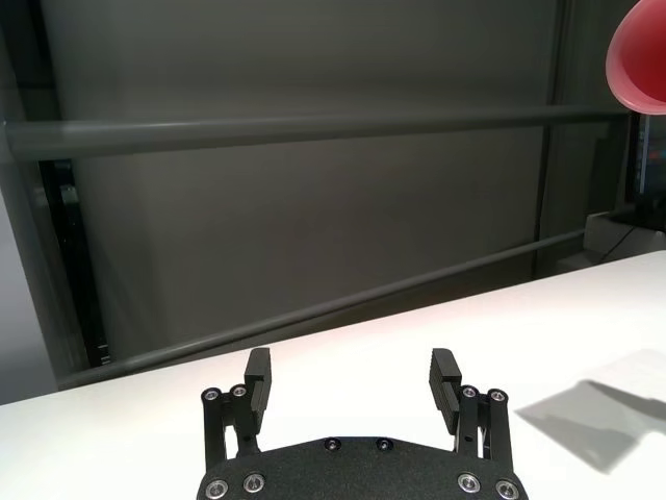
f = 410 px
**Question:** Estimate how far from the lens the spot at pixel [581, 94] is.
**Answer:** About 1.373 metres.

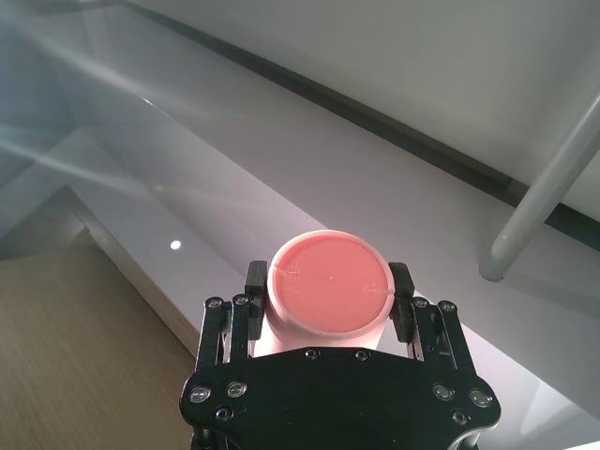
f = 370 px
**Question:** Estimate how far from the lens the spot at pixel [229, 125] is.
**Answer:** About 1.043 metres.

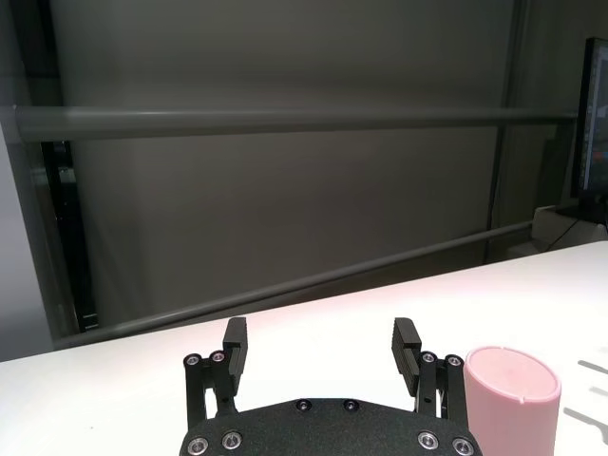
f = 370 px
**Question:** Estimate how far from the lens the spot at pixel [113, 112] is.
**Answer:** About 0.536 metres.

